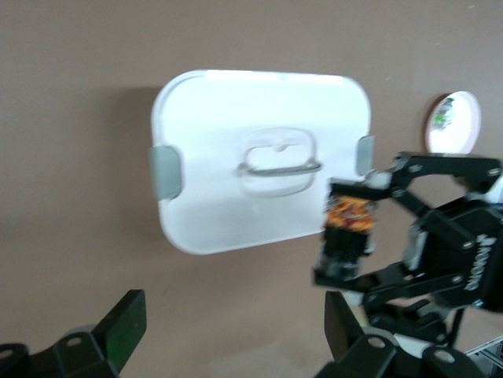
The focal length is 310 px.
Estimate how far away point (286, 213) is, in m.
0.451
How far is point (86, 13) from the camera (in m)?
0.423
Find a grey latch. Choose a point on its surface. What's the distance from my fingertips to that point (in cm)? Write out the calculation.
Where the fingertips would meet: pixel (234, 307), depth: about 16.4 cm
Grey latch: pixel (165, 157), depth: about 36.0 cm
Forward = object depth - fingertip depth = 36.0 - 16.4 = 19.6 cm
Right of the fingertips: about -9.4 cm
Down from the fingertips: about -10.3 cm
Straight-line distance = sqrt(forward^2 + right^2 + down^2) = sqrt(19.6^2 + (-9.4)^2 + (-10.3)^2) = 24.1 cm
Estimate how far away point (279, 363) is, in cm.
72.5
